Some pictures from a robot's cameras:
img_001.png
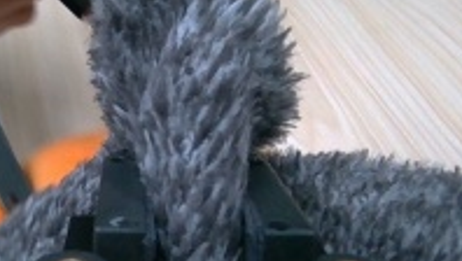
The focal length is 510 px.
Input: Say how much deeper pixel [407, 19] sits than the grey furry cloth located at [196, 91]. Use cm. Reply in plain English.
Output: Pixel [407, 19] is farther by 29.0 centimeters.
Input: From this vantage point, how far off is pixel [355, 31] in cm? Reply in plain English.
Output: It's roughly 35.3 centimeters from the lens.
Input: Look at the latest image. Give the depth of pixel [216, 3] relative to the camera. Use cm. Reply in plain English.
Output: Approximately 8.4 centimeters.
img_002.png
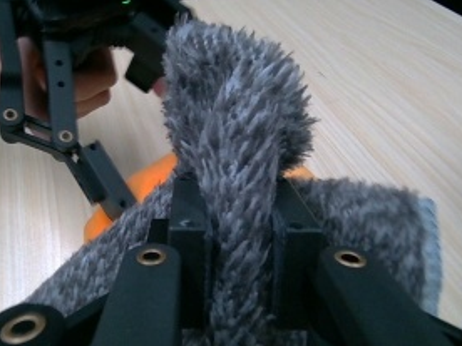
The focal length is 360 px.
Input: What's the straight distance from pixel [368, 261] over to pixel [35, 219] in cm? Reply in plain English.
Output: The distance is about 24.2 centimeters.
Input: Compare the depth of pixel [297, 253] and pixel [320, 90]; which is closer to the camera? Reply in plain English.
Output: Pixel [297, 253], by the look of it.
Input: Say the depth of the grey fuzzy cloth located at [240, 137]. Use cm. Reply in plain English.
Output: Close to 8.0 centimeters.
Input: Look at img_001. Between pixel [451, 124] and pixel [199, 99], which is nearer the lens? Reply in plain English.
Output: It's pixel [199, 99].
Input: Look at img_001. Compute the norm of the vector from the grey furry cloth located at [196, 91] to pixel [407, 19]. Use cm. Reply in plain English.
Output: It's about 32.1 centimeters.
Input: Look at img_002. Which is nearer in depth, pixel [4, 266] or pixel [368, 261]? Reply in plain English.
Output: Pixel [368, 261], it seems.
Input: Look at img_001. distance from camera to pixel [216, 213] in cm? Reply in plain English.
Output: Around 7.7 centimeters.
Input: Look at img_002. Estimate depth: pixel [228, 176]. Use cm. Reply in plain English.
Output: 8.1 centimeters from the camera.
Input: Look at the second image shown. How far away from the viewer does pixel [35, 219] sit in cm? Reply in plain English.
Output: It's 24.7 centimeters away.
